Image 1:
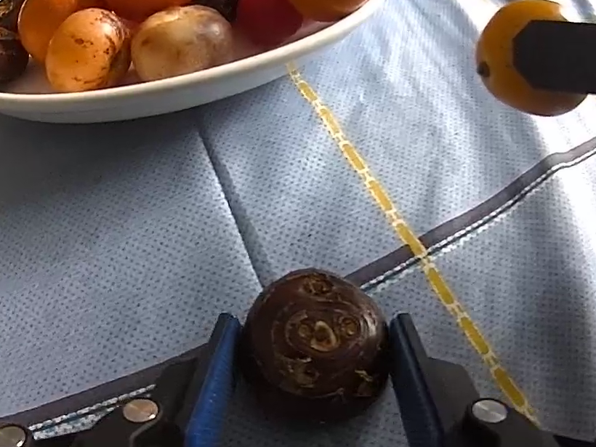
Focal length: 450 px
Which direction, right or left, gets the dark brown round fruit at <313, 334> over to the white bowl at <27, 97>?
left
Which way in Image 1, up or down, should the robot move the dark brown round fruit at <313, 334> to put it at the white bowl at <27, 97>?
up
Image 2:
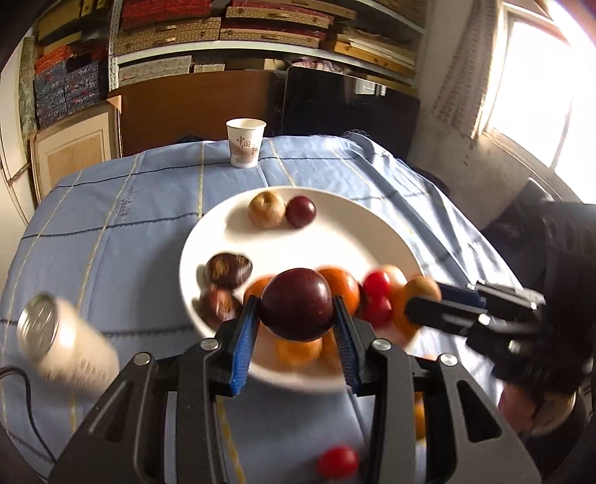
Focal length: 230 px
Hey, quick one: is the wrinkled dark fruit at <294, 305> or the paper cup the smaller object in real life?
the wrinkled dark fruit
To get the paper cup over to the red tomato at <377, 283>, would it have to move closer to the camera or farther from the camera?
closer
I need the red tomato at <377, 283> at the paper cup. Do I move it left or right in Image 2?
left
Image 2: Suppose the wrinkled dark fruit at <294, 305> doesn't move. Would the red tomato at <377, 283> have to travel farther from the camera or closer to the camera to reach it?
closer
